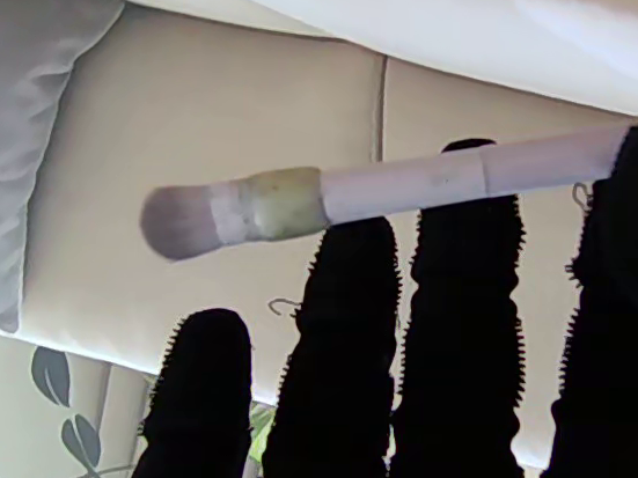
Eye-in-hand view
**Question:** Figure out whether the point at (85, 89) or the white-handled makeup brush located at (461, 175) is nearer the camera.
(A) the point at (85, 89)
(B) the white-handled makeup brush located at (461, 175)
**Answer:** B

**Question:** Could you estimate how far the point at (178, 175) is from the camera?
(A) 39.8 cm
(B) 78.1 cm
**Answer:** A

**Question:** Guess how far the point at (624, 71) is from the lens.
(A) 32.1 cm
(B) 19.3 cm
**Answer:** A

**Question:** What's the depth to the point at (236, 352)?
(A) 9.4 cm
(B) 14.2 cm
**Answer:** B

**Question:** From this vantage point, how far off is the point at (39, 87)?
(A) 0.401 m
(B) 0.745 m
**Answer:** A

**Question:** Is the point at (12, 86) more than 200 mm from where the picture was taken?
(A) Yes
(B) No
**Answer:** A

